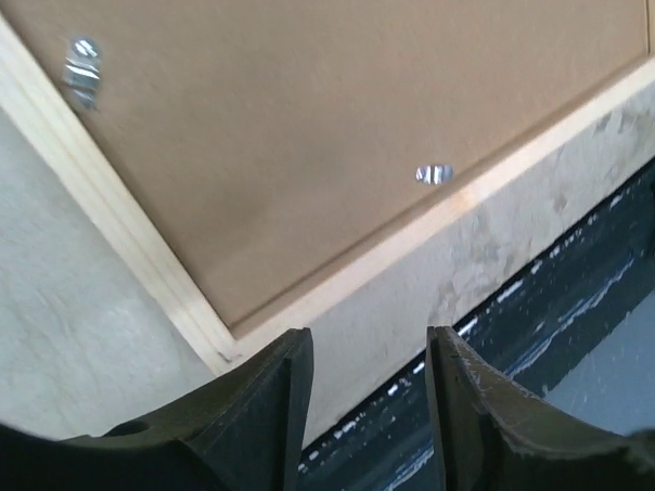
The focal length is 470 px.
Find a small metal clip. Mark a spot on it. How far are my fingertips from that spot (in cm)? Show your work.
Where the fingertips would meet: pixel (370, 336), depth: about 14.8 cm
Small metal clip: pixel (82, 56), depth: about 15.1 cm
Ahead = object depth - fingertip depth = 15.1 - 14.8 = 0.3 cm
Right of the fingertips: about -9.4 cm
Down from the fingertips: about -9.0 cm
Straight-line distance = sqrt(ahead^2 + right^2 + down^2) = sqrt(0.3^2 + (-9.4)^2 + (-9.0)^2) = 13.0 cm
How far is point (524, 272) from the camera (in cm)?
31.9
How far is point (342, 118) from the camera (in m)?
0.206
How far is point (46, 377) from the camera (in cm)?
17.7
